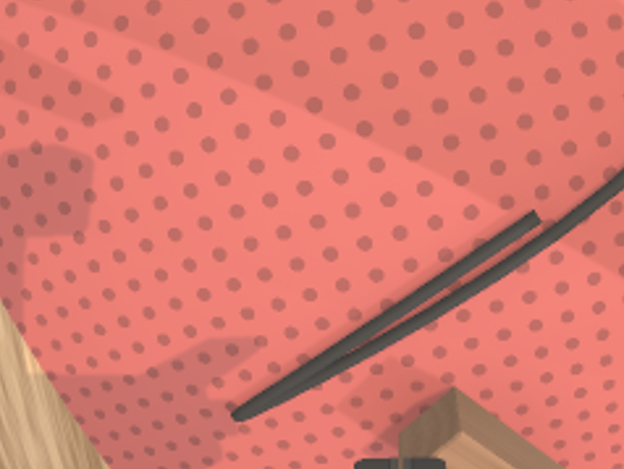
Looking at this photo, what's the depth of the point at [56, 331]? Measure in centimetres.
23.9 cm

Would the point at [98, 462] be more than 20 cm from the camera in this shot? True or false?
True

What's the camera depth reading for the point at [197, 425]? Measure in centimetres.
24.9 cm

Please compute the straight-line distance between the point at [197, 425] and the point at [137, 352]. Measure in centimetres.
4.3 cm

